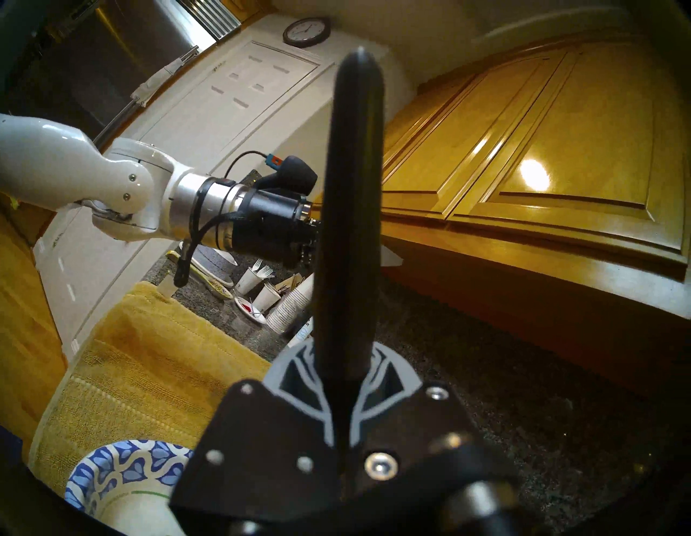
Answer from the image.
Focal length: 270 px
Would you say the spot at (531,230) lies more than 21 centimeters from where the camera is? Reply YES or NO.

YES

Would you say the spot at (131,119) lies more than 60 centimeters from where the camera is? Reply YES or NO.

YES

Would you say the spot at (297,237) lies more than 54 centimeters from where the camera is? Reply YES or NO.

NO

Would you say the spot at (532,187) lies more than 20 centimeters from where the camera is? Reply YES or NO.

YES

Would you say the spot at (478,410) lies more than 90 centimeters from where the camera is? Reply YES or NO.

NO

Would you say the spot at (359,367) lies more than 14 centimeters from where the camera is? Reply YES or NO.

NO

